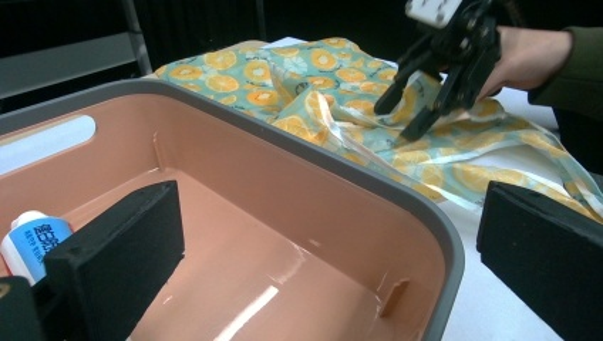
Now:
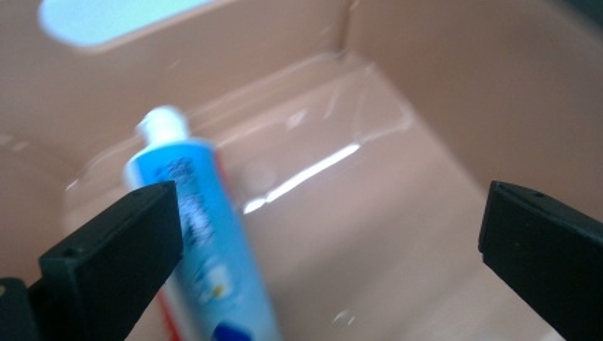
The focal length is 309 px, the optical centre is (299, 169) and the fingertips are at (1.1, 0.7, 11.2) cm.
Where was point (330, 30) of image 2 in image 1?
[148, 157]
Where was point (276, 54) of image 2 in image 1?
[115, 174]
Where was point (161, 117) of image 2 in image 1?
[28, 213]
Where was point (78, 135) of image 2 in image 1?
out of view
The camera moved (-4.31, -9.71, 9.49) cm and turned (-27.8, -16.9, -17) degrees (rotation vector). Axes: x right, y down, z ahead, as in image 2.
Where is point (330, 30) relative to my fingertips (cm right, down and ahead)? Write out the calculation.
Match in image 1: (148, 157)
Lens distortion: small
Without the rotation = (148, 157) rotated by (27.8, 16.9, 17) degrees = (267, -35)
Parallax in y = -35 - 30 = -65 px
Pixels from centre = -35 - 169 = -204 px
Depth = (focal length · move down - pixels from centre · move ahead) / parallax = (309 · (-9.71) - (-204) · 9.49) / (-65) = (-3000.39 - (-1935.96)) / (-65) = -1064.43 / (-65) = 16.4 cm
Right of the camera = (x - centre x) · depth / focal length = (330 - 299) · 16.4 / 309 = 1.6 cm
Down from the camera = (y - centre y) · depth / focal length = (30 - 169) · 16.4 / 309 = -7.4 cm
Offset = (right, down, depth) - fingertips = (1.6, -7.4, 16.4) - (1.1, 0.7, 11.2) = (0.5, -8.1, 5.2) cm
Between the fingers? no
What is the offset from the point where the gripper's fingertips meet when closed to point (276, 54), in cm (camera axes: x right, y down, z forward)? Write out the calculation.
Match in image 1: (115, 174)
Lens distortion: small
Without the rotation = (115, 174) rotated by (27.8, 16.9, 17) degrees = (234, -22)
Parallax in y = -22 - 54 = -76 px
Pixels from centre = -22 - 169 = -191 px
Depth = (focal length · move down - pixels from centre · move ahead) / parallax = (309 · (-9.71) - (-191) · 9.49) / (-76) = (-3000.39 - (-1812.59)) / (-76) = -1187.8 / (-76) = 15.6 cm
Right of the camera = (x - centre x) · depth / focal length = (276 - 299) · 15.6 / 309 = -1.2 cm
Down from the camera = (y - centre y) · depth / focal length = (54 - 169) · 15.6 / 309 = -5.8 cm
Offset = (right, down, depth) - fingertips = (-1.2, -5.8, 15.6) - (1.1, 0.7, 11.2) = (-2.3, -6.5, 4.4) cm
Between the fingers? no
